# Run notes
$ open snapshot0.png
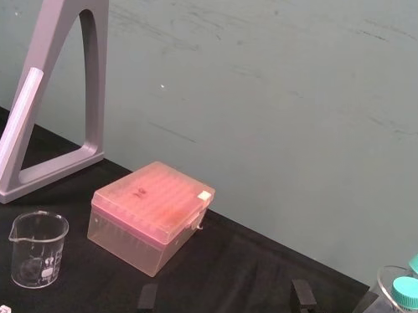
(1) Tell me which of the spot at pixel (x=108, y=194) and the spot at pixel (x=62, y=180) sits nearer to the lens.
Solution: spot at pixel (x=108, y=194)
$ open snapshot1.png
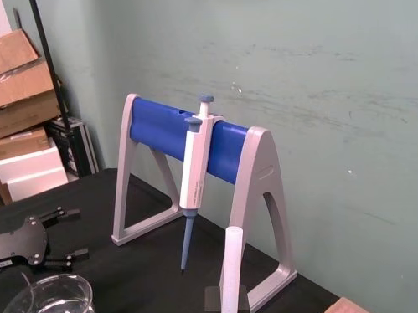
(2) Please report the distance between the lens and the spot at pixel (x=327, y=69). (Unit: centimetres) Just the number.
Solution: 67.2
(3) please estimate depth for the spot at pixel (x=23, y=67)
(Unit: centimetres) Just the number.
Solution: 164.1
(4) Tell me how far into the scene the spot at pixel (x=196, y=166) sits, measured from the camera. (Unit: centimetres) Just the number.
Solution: 41.0
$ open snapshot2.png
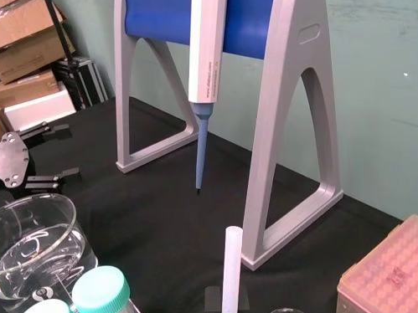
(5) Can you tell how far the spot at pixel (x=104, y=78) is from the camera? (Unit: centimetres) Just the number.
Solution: 164.9
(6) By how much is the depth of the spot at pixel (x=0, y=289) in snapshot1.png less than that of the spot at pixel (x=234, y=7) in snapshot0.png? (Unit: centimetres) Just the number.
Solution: 9.1
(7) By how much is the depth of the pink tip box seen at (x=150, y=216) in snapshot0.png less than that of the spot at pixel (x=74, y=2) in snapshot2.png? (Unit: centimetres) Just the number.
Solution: 122.6
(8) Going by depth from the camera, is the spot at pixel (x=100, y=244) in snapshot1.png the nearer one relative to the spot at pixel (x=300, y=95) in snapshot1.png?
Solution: Yes
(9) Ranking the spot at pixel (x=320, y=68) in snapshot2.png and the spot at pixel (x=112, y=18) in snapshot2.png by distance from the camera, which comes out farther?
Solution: spot at pixel (x=112, y=18) in snapshot2.png
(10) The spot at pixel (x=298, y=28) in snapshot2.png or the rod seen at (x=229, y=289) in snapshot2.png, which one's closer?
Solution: rod seen at (x=229, y=289) in snapshot2.png
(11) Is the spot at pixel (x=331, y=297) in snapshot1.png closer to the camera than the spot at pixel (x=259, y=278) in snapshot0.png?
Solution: No
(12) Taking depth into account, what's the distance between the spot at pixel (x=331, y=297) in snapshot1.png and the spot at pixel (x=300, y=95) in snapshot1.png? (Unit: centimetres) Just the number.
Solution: 43.2
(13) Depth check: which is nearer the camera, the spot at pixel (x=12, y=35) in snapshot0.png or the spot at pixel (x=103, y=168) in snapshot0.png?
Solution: spot at pixel (x=103, y=168) in snapshot0.png
